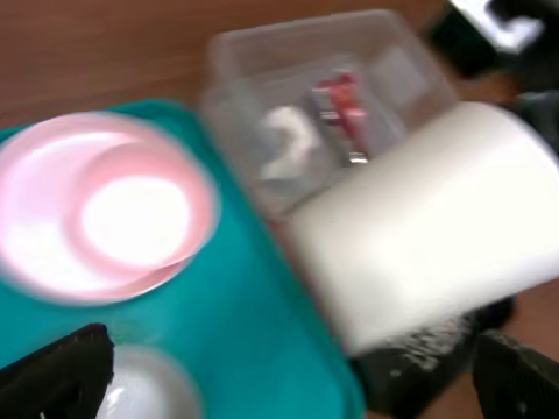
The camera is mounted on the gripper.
Depth to pixel (35, 56), please. A rough figure will do.

394 millimeters

how far apart the red wrapper at (341, 104) and the white tissue at (288, 133)
A rough figure will do.

112 millimeters

Please tell me the depth of the white tissue at (288, 133) as seen from the camera. A rough figure will do.

460 millimeters

Checking: how far is pixel (43, 86) from pixel (174, 383)? A rough figure will do.

314 millimeters

Estimate how far from the lens the red wrapper at (341, 104) is. A rough figure will do.

523 millimeters

Is pixel (132, 339) more distant from the camera than 400 millimeters? (yes/no)

no

From the camera, how far is pixel (174, 383)? A rough figure will do.

327 millimeters

